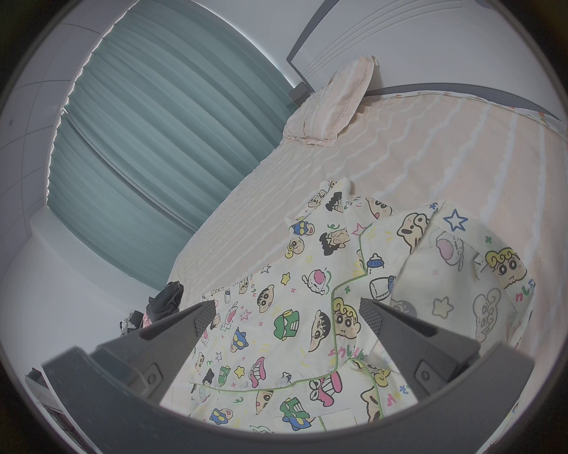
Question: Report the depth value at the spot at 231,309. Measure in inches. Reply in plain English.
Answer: From the viewpoint of this photo, the spot at 231,309 is 12.1 in away.

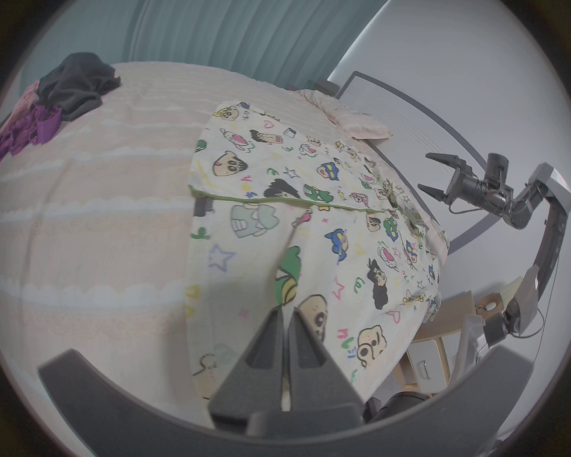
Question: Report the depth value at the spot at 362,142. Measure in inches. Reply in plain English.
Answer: From the viewpoint of this photo, the spot at 362,142 is 29.9 in away.

